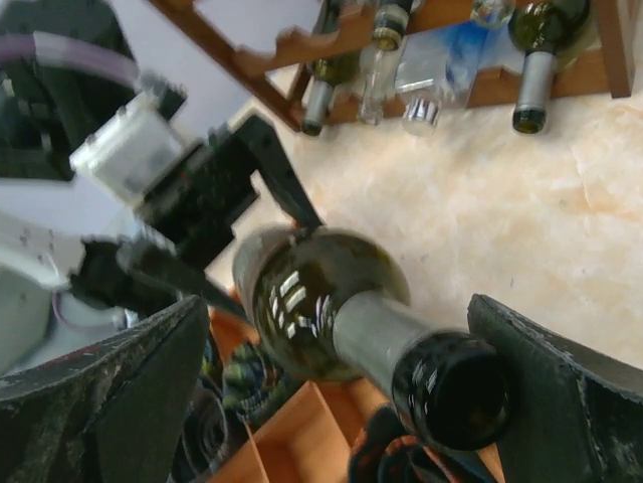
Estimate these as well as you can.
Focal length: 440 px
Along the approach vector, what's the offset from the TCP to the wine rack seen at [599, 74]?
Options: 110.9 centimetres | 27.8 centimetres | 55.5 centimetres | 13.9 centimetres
27.8 centimetres
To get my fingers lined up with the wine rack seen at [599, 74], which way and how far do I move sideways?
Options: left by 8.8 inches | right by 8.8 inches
right by 8.8 inches
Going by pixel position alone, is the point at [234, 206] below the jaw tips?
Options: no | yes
no
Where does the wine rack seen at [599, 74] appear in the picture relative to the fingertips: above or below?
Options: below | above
above
